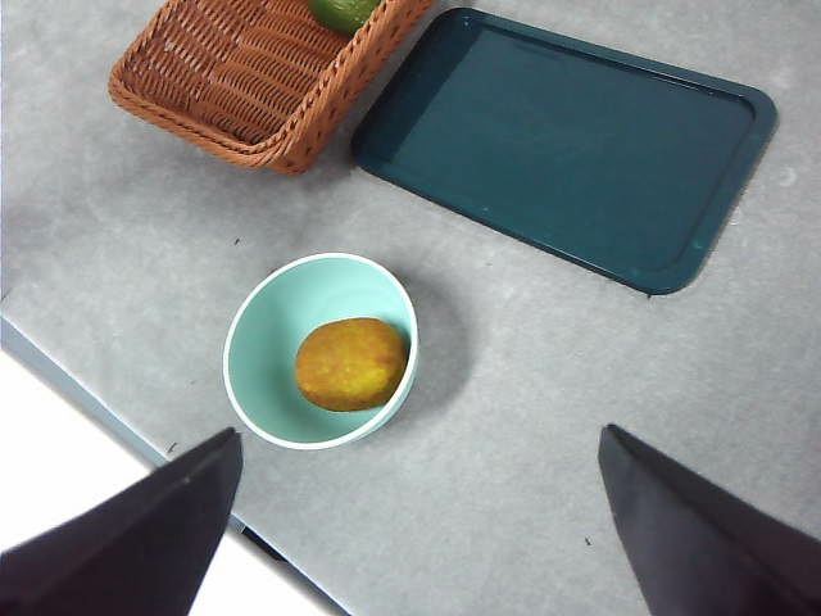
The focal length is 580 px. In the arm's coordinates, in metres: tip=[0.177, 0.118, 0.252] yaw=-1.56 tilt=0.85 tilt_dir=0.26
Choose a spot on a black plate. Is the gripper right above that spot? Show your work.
Black plate: pixel (565, 143)
Spot straight below the gripper: (530, 533)
Gap right in the picture ≈ 0.044 m
Gap up in the picture ≈ 0.258 m
Picture right, in the arm's axes = (cos(yaw), sin(yaw)) = (cos(-1.56), sin(-1.56)) = (0.011, -1.000)
Picture up, in the arm's axes = (-sin(yaw), cos(yaw)) = (1.000, 0.011)
Move = gap right * picture right + gap up * picture up = 0.044 * (0.011, -1.000) + 0.258 * (1.000, 0.011) = (0.258, -0.041) m
Target = tip + move = (0.177, 0.118) + (0.258, -0.041) = (0.435, 0.077) m
Length of the move = sqrt(0.258^2 + (-0.041)^2) = 0.261 m
Lined up (within 0.02 m)? 0.261 >= 0.02, so no
